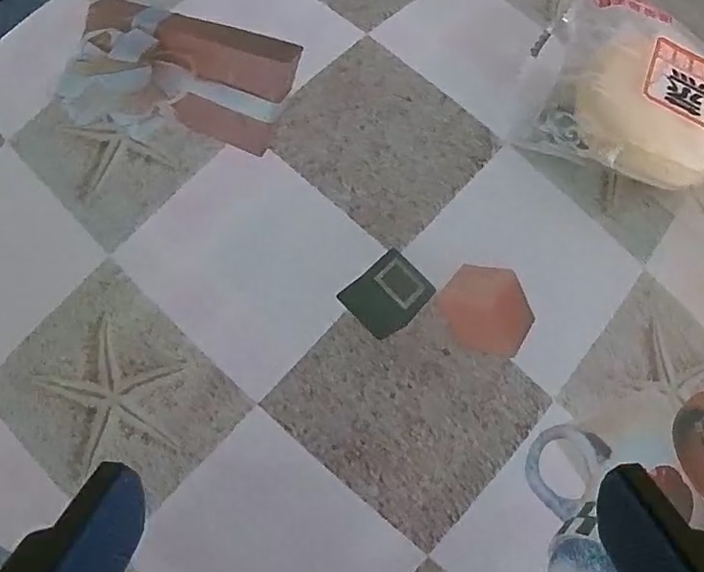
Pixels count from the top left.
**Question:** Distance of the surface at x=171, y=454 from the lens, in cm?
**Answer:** Around 16.0 cm.

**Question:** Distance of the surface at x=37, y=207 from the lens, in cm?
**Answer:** Around 17.9 cm.

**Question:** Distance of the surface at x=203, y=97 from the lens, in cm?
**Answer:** Around 19.6 cm.

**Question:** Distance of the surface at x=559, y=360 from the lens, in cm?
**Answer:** Around 17.9 cm.

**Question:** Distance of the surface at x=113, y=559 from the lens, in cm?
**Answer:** Around 9.1 cm.

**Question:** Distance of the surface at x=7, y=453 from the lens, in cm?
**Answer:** Around 15.4 cm.

